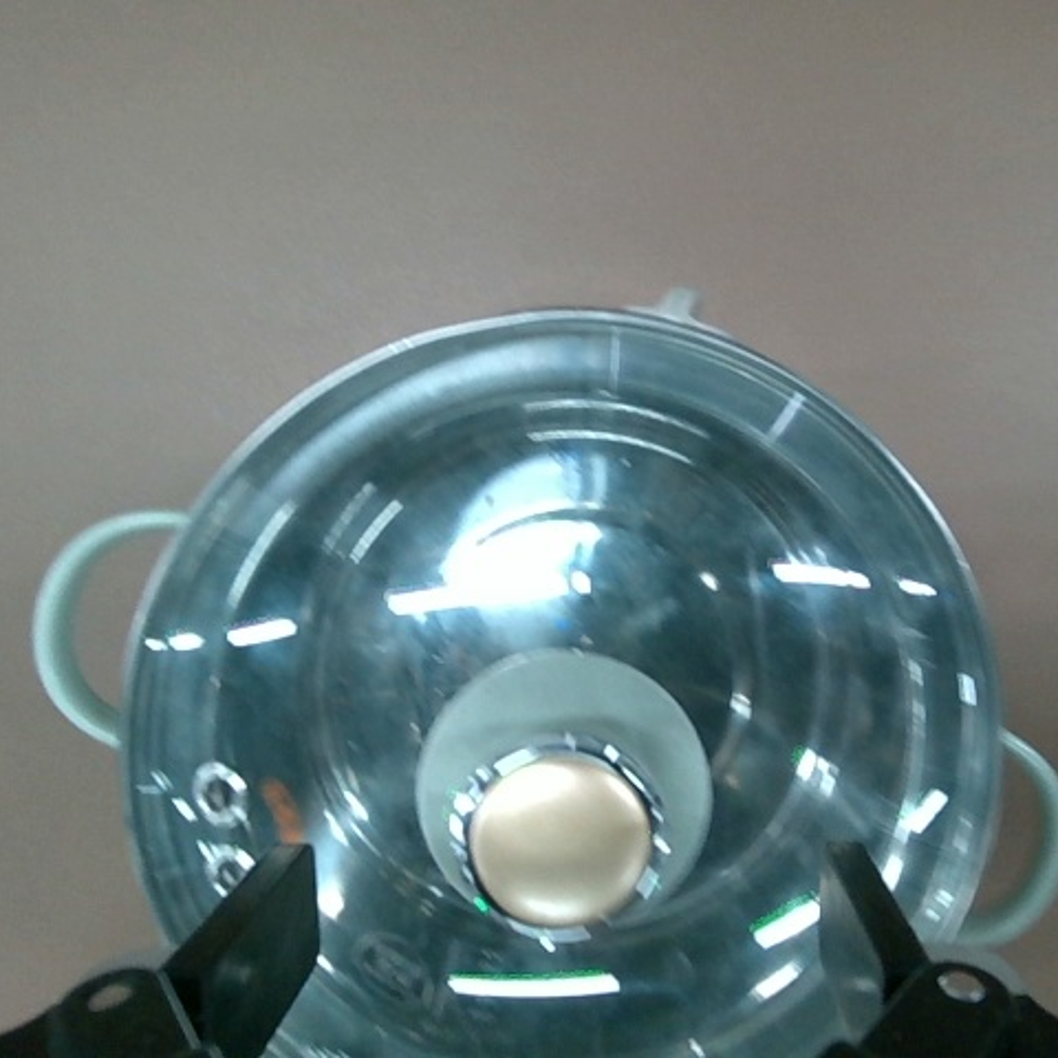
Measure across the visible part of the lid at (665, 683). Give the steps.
Real size ≈ 24.2 cm
Edge pixels: (128, 683), (995, 683)
Size in the image = 995 - 128 = 867 px
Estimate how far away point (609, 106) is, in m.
0.363
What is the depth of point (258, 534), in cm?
23.6
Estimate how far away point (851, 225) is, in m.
0.371
